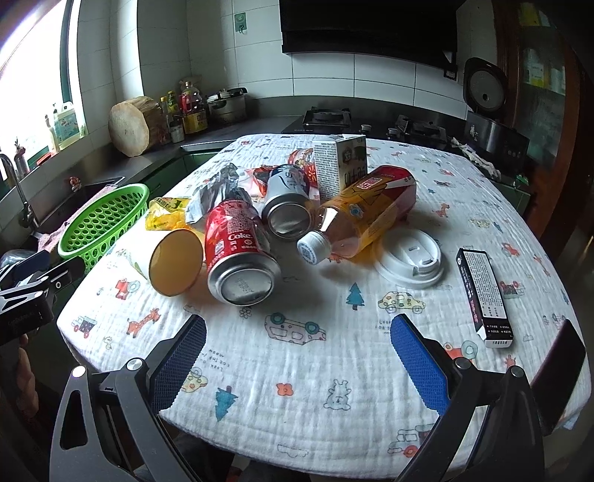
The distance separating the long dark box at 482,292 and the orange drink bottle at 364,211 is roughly 15.6 centimeters.
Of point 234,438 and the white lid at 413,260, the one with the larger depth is the white lid at 413,260.
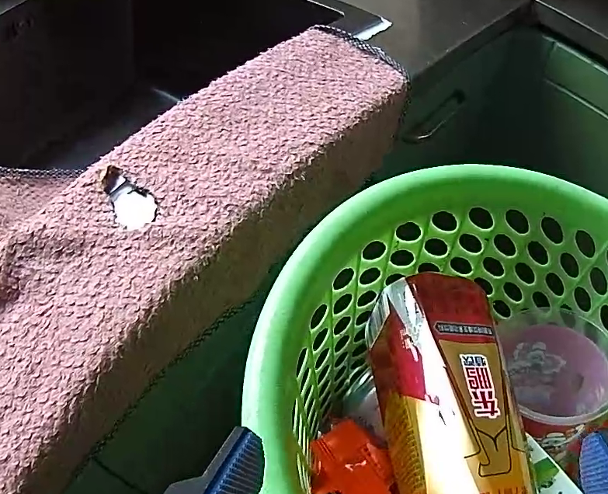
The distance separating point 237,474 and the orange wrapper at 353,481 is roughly 13.0 centimeters.
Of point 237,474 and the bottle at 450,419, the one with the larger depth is the bottle at 450,419.
